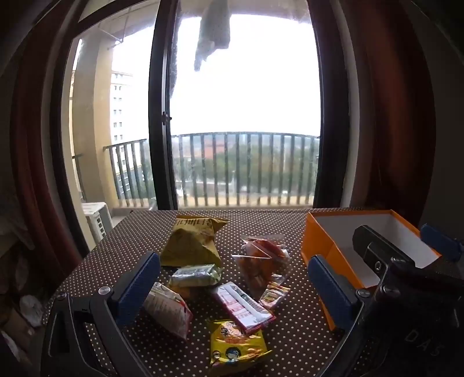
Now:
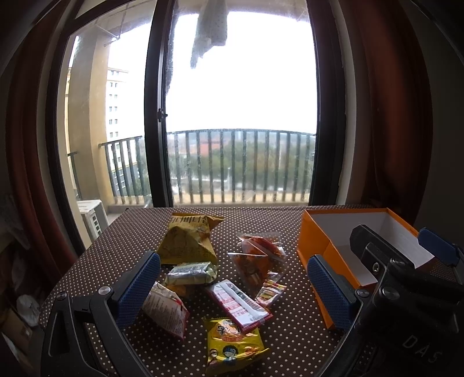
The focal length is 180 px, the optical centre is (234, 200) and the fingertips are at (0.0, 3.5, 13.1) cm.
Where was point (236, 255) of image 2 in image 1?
[240, 257]
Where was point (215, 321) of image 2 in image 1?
[218, 323]
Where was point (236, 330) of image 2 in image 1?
[239, 332]
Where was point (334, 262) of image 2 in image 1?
[337, 263]
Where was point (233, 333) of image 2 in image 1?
[236, 335]
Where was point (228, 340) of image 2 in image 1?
[231, 342]
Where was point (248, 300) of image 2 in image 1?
[252, 302]
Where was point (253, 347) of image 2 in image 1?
[256, 349]
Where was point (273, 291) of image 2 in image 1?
[276, 293]
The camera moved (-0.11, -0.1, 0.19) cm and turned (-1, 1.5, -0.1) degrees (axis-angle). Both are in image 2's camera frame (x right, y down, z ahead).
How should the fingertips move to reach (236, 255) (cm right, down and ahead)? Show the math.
Same point in image 1: (240, 257)
Lens distortion: small
Without the rotation = (240, 257) rotated by (1, -1.5, 0.1) degrees = (235, 254)
Parallax in x = 235 − 236 = -1 px, too small to triangulate
Depth ≈ 34.9 cm
Right of the camera ≈ 0.3 cm
Down from the camera ≈ 10.9 cm
Offset = (right, down, depth) − fingertips = (0.3, 10.9, 34.9) − (0.0, 3.5, 13.1) = (0.3, 7.4, 21.8) cm
Between the fingers? no
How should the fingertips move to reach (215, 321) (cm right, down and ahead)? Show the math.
Same point in image 1: (218, 323)
Lens distortion: too large to triangulate
Depth ≈ 22.7 cm
Right of the camera ≈ -3.0 cm
Down from the camera ≈ 18.3 cm
Offset = (right, down, depth) − fingertips = (-3.0, 18.3, 22.7) − (0.0, 3.5, 13.1) = (-3.0, 14.8, 9.6) cm
Between the fingers? no
